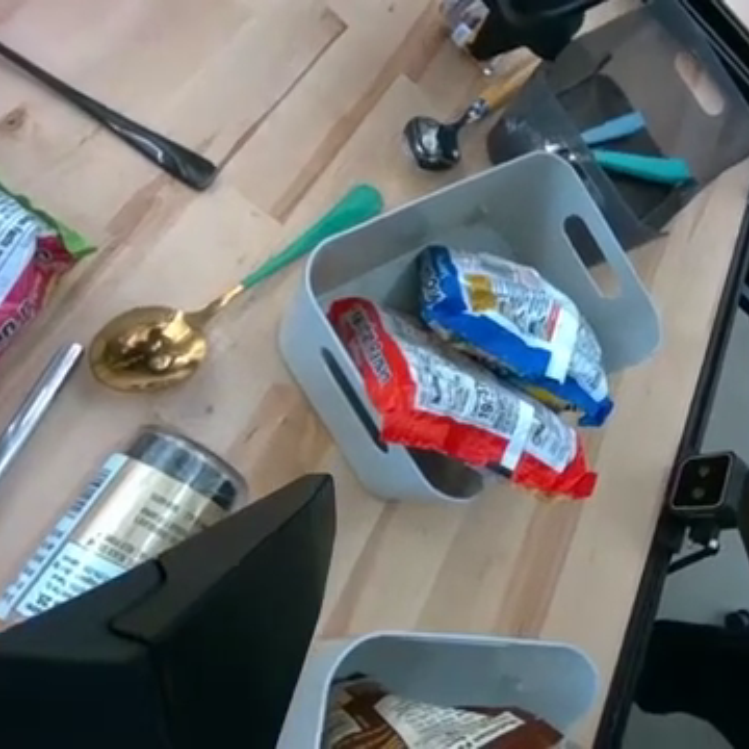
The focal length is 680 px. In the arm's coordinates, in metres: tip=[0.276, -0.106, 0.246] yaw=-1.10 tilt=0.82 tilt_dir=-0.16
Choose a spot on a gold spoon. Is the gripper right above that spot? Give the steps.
Gold spoon: pixel (150, 344)
Where the gripper would land: (214, 551)
Offset right in the picture ≈ -0.041 m
Offset up in the picture ≈ 0.091 m
Picture right, in the arm's axes = (cos(yaw), sin(yaw)) = (cos(-1.10), sin(-1.10)) = (0.454, -0.891)
Picture up, in the arm's axes = (-sin(yaw), cos(yaw)) = (0.891, 0.454)
Move = offset right × picture right + offset up × picture up = -0.041 × (0.454, -0.891) + 0.091 × (0.891, 0.454) = (0.062, 0.078) m
New position = tip + move = (0.276, -0.106) + (0.062, 0.078) = (0.338, -0.028) m
Distance to move = √(0.062² + 0.078²) = 0.100 m
Lined up (within 0.02 m)? 0.100 ≥ 0.02, so no
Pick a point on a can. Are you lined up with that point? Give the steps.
Can: pixel (121, 523)
Where the gripper would land: (214, 551)
Offset right in the picture ≈ -0.045 m
Offset up in the picture ≈ 0.008 m
Picture right, in the arm's axes = (cos(yaw), sin(yaw)) = (cos(-1.10), sin(-1.10)) = (0.454, -0.891)
Picture up, in the arm's axes = (-sin(yaw), cos(yaw)) = (0.891, 0.454)
Move = offset right × picture right + offset up × picture up = -0.045 × (0.454, -0.891) + 0.008 × (0.891, 0.454) = (-0.013, 0.044) m
New position = tip + move = (0.276, -0.106) + (-0.013, 0.044) = (0.263, -0.062) m
Distance to move = √((-0.013)² + 0.044²) = 0.046 m
Lined up (within 0.02 m)? 0.046 ≥ 0.02, so no
